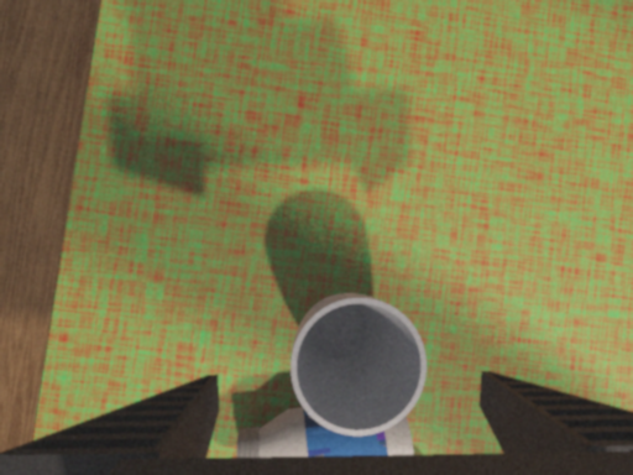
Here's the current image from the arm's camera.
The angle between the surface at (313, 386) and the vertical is 5°.
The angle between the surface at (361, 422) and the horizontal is 89°.
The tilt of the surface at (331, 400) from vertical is 5°.
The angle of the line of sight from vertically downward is 4°.
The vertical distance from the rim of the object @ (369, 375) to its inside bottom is 0.084 meters.
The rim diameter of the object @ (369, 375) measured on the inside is 0.060 meters.
